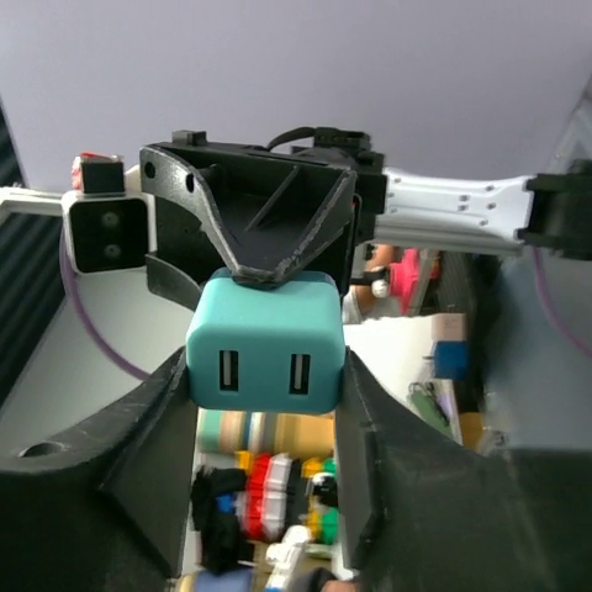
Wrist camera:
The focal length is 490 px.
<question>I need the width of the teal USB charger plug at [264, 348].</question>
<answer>Close to 0.038m.</answer>
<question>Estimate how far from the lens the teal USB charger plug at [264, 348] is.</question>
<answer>Looks like 0.117m.</answer>
